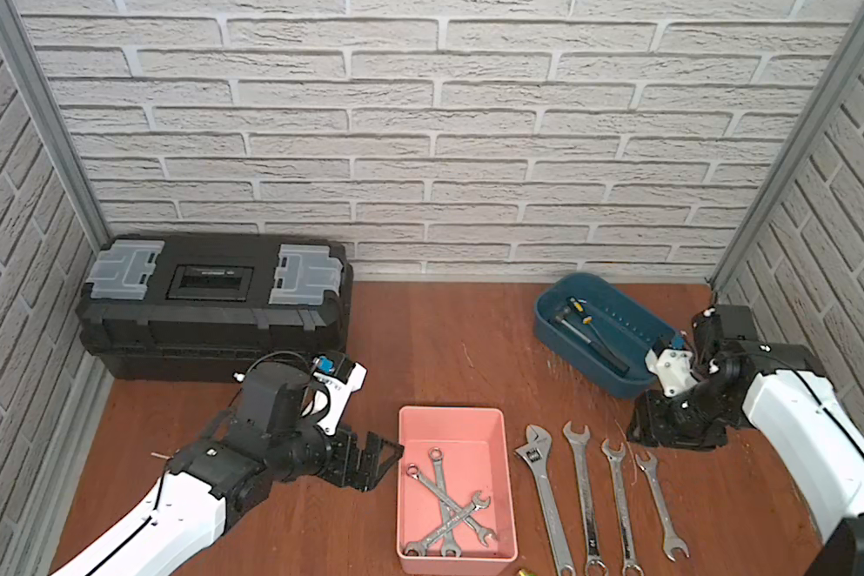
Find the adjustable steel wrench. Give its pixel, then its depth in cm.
(534, 452), 98.3 cm
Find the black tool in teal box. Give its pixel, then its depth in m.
(573, 312), 1.170 m
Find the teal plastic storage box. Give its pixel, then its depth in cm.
(586, 321), 115.5 cm
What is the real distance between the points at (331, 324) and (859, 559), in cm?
67.9
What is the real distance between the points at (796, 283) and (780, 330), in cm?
9.0
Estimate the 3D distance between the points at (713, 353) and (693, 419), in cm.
8.1
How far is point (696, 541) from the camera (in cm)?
91.0
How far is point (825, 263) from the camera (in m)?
0.982
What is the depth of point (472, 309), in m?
1.187
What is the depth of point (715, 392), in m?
0.653
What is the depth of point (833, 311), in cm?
95.3
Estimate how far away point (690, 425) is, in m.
0.740
